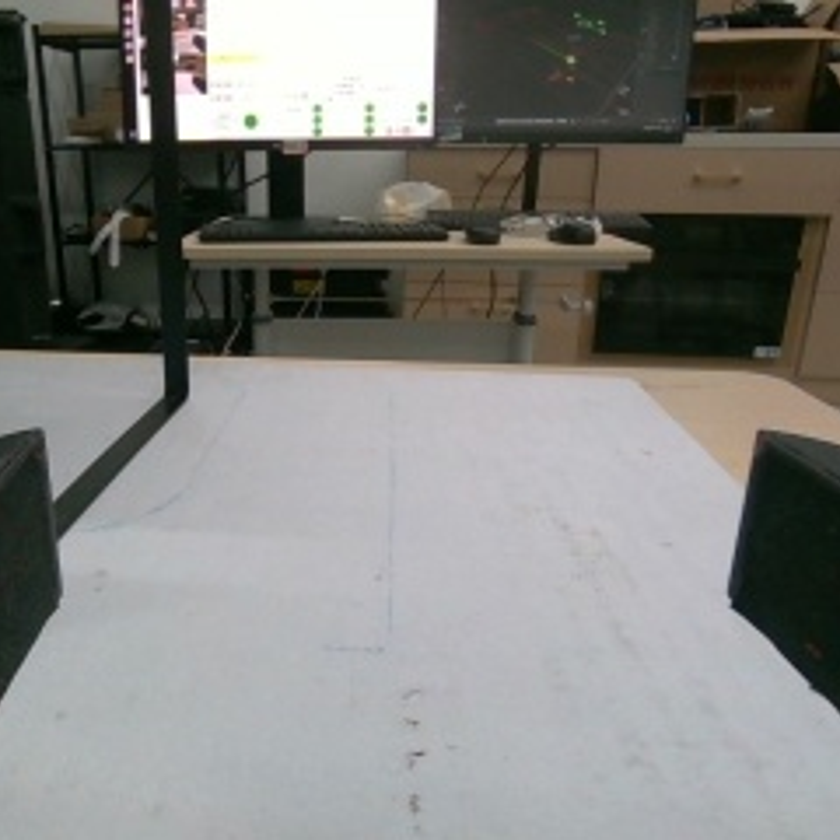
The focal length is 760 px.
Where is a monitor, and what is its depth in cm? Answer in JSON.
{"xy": [561, 71], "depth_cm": 143.7}
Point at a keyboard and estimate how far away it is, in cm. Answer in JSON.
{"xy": [246, 229], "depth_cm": 135.6}
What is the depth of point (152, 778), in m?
0.142
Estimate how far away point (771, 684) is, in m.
0.169
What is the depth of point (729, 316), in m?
2.365
